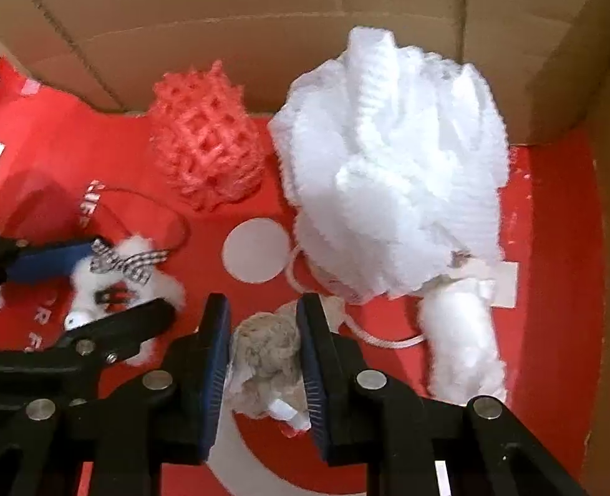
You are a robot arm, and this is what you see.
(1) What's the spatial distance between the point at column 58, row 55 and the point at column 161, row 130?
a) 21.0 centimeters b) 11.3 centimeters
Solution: b)
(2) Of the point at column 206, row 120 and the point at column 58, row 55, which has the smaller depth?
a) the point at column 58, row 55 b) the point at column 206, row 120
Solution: b)
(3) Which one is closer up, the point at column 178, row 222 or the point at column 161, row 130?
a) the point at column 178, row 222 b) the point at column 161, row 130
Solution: b)
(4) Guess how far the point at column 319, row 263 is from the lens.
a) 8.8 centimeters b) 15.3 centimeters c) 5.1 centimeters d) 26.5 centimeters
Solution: b)
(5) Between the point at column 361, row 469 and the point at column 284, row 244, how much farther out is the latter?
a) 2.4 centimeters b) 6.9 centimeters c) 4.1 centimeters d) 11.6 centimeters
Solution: c)
